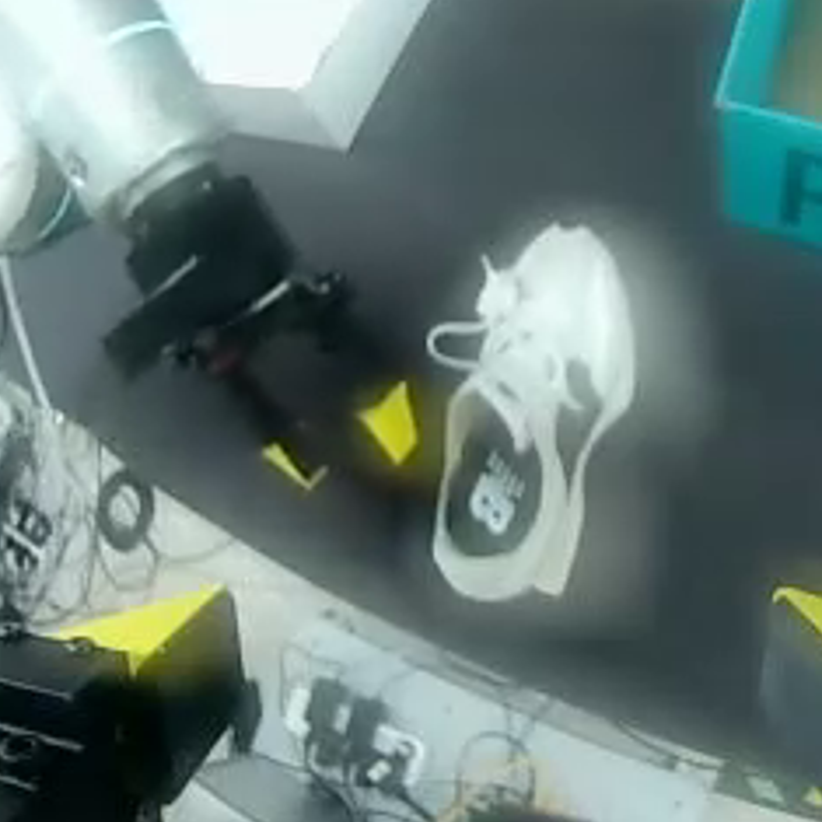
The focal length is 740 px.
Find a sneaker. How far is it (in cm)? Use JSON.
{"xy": [547, 386], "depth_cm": 51.3}
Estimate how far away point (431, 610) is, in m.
0.553
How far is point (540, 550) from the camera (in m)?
0.486
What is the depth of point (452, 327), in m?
0.623
